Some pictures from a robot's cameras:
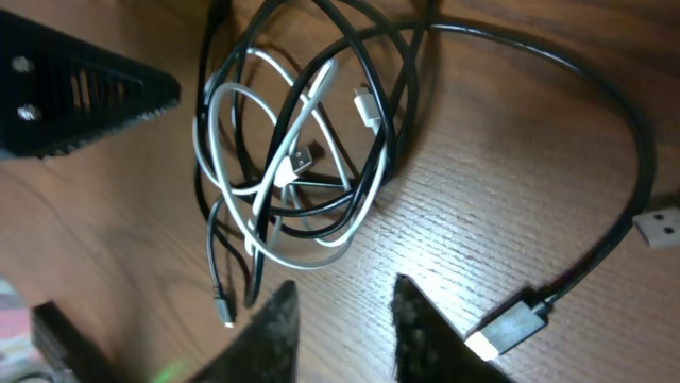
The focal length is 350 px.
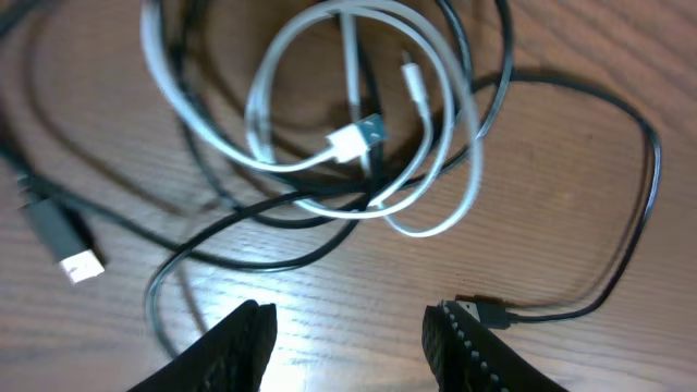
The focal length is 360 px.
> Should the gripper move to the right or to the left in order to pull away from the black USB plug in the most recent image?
right
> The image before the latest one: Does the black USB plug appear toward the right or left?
right
